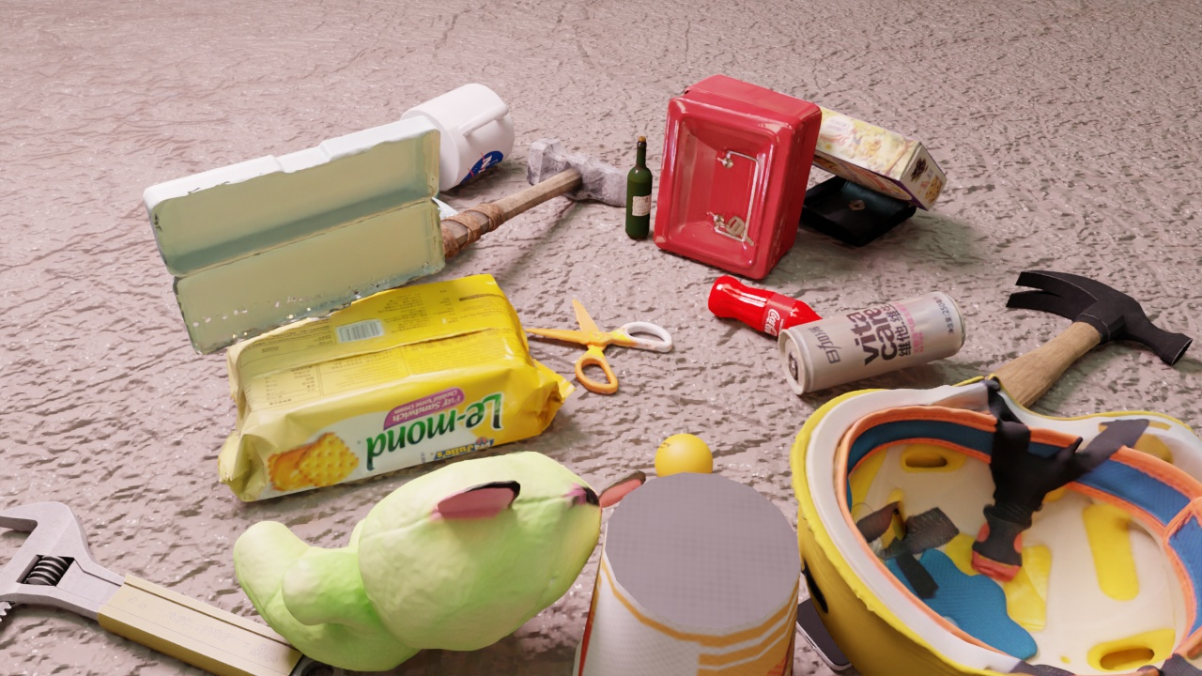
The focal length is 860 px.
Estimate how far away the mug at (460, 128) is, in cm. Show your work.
Opposite edges: (401, 116), (512, 147)
Physical size across the view ≈ 12.4 cm
Size in the image = √((512 − 401)² + (147 − 116)²) = 115 px
Depth = focal length × physical size ÷ size in the image = 860 × 12.4 ÷ 115 = 92.7 cm
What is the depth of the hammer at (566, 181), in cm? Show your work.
Opposite edges: (440, 230), (626, 173)
Physical size across the view ≈ 18.4 cm
Size in the image = √((626 − 440)² + (230 − 173)²) = 195 px
Depth = focal length × physical size ÷ size in the image = 860 × 18.4 ÷ 195 = 81.1 cm
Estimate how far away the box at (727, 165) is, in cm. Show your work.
Opposite edges: (751, 84), (710, 265)
Physical size across the view ≈ 17.6 cm
Size in the image = √((751 − 710)² + (265 − 84)²) = 186 px
Depth = focal length × physical size ÷ size in the image = 860 × 17.6 ÷ 186 = 81.4 cm
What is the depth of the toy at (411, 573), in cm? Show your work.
Opposite edges: (253, 602), (640, 482)
Physical size across the view ≈ 21.5 cm
Size in the image = √((640 − 253)² + (602 − 482)²) = 405 px
Depth = focal length × physical size ÷ size in the image = 860 × 21.5 ÷ 405 = 45.7 cm
